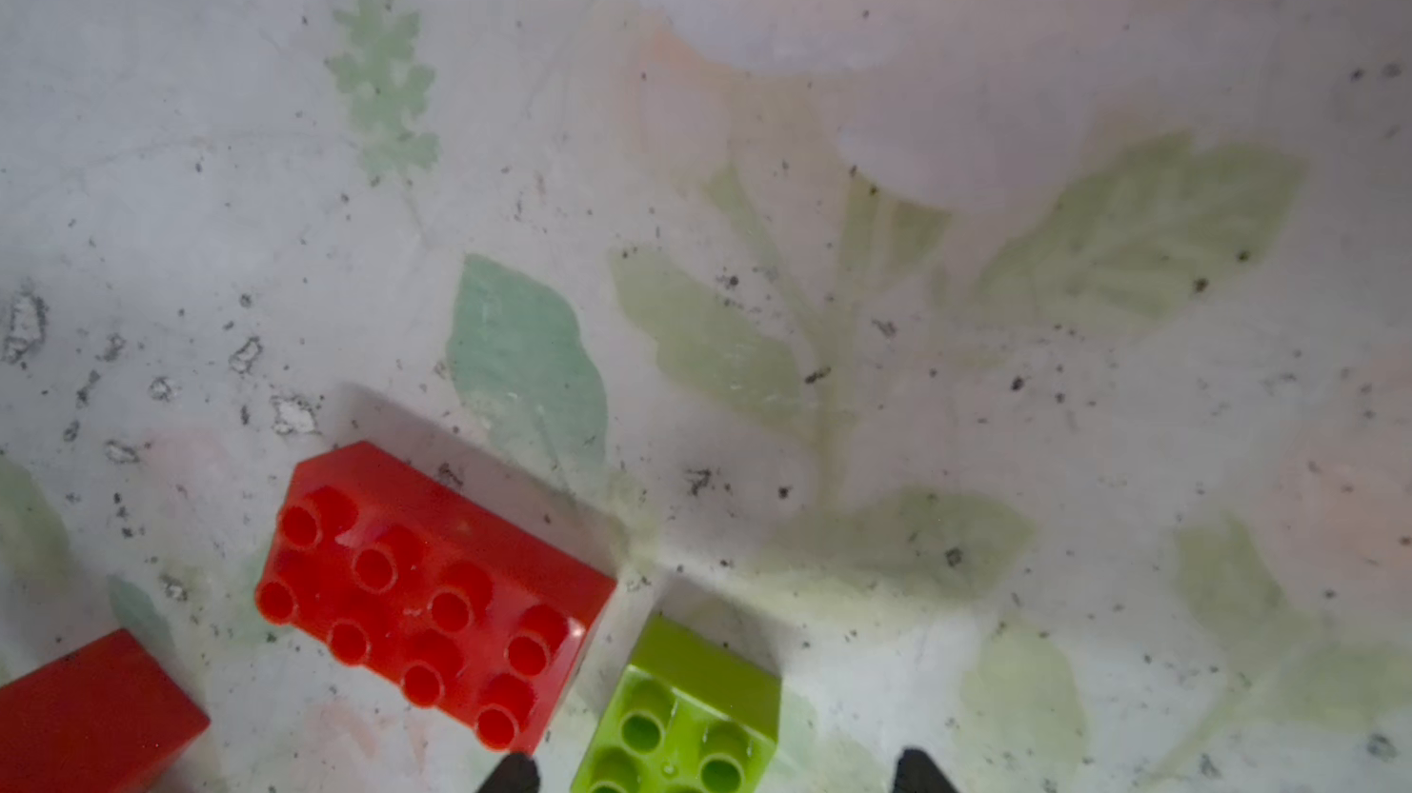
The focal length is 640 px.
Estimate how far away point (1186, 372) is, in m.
0.114
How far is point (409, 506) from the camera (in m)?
0.128
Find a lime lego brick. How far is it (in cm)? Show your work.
Pixel: (683, 743)
Endpoints: (608, 707), (756, 785)
Span in pixels = sqrt((756 - 608)^2 + (785 - 707)^2) = 167 px
Physical span ≈ 3.1 cm
Depth = focal length * physical span / span in pixels = 640 * 3.1 / 167 = 11.9 cm
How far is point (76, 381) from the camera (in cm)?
14.9
